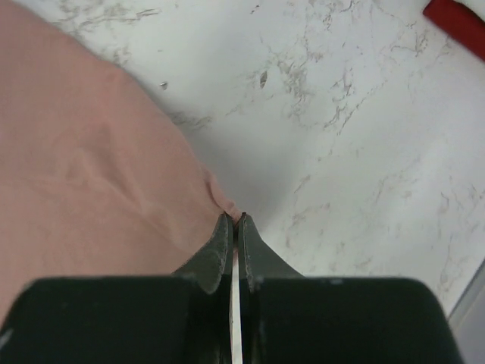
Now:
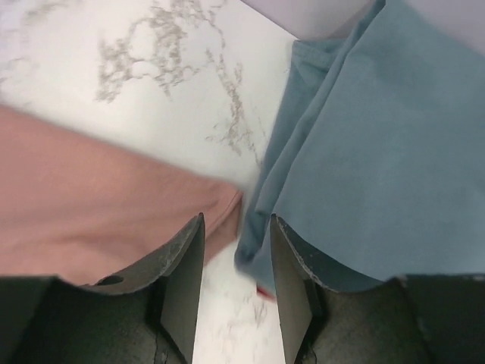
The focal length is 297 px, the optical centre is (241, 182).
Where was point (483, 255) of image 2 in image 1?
out of view
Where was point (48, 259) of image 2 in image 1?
out of view
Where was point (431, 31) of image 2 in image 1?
out of view
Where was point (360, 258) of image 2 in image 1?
out of view
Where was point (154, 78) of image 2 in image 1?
out of view
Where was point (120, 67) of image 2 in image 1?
out of view
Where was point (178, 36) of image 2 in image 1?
out of view
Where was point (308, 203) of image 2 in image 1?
out of view
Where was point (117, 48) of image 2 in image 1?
out of view
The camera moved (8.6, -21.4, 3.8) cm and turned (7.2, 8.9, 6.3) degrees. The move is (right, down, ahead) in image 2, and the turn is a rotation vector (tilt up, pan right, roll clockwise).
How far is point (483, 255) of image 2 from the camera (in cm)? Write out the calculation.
Match in image 1: out of view, so can't triangulate
Depth by eye ≈ 21.1 cm
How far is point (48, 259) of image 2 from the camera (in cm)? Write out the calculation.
Match in image 1: out of view, so can't triangulate
Depth by eye ≈ 21.1 cm
